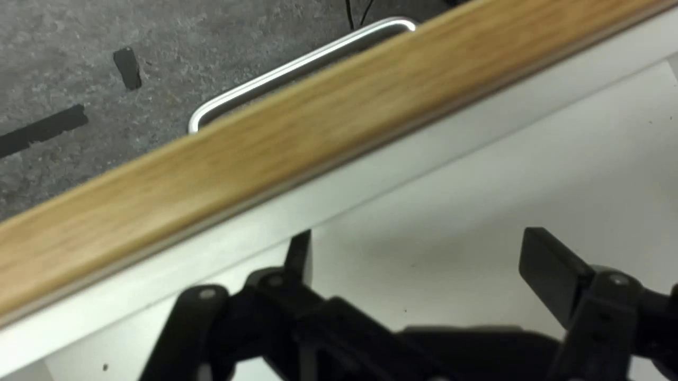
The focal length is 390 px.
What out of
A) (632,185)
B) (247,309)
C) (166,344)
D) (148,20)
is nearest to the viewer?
(166,344)

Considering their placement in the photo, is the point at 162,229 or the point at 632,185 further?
the point at 632,185

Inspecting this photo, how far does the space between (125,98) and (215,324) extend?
3.237 feet

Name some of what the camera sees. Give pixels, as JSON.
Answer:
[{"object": "metal handle", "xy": [297, 65]}, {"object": "open white drawer", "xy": [502, 159]}]

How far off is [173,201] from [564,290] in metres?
0.131

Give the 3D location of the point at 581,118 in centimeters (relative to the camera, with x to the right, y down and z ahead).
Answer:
(12.1, -3.7, 19.6)

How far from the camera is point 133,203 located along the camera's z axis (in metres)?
0.124

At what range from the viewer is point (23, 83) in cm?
91.8

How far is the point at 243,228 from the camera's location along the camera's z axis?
0.130 m

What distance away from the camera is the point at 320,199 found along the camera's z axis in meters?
0.130

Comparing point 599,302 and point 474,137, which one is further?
point 474,137

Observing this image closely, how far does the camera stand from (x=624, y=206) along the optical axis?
0.199 metres

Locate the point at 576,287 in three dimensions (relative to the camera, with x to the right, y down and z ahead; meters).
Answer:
(0.075, 0.030, 0.123)

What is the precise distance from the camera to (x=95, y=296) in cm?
13.1

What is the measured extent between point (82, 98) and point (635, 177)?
1070mm

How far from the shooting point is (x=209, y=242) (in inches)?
5.12

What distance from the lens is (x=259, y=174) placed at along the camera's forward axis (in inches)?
4.83

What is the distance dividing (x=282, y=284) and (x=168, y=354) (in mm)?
36
